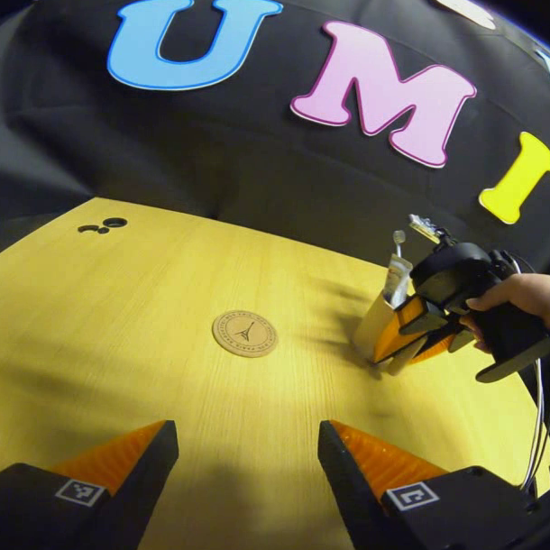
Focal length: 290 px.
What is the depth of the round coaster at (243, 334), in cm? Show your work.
Physical size ≈ 8.9 cm
Edge pixels: (212, 325), (277, 341)
Size in the image = √((277 − 212)² + (341 − 325)²) = 67 px
Distance = focal length × physical size / size in the image = 290 × 8.9 / 67 = 38.5 cm
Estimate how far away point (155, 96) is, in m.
0.402
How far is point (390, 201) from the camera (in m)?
0.561
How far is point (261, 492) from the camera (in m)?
0.207
